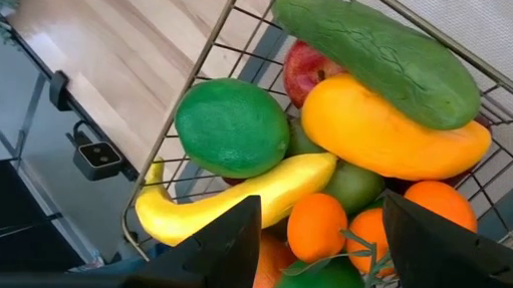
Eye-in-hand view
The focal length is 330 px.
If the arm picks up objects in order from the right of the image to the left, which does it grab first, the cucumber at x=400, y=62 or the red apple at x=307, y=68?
the cucumber

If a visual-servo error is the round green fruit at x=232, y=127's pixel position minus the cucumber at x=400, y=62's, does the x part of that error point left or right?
left

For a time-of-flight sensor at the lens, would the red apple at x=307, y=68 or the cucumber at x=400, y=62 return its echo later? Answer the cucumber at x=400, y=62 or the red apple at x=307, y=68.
the red apple

